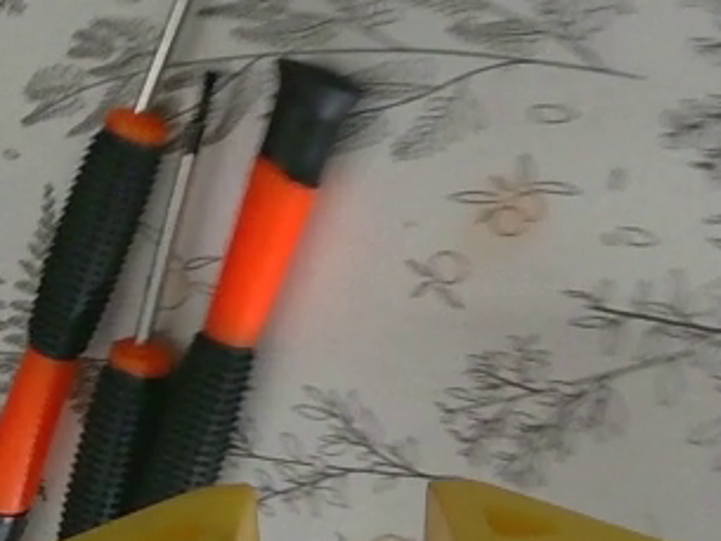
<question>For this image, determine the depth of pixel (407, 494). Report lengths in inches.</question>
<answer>about 6.4 inches</answer>
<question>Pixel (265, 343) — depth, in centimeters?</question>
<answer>about 16.6 centimeters</answer>
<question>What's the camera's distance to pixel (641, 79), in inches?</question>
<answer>about 5.6 inches</answer>
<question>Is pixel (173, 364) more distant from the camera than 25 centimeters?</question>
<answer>no</answer>
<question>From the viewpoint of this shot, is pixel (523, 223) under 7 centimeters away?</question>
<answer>no</answer>
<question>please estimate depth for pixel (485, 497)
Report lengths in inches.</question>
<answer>about 3.5 inches</answer>
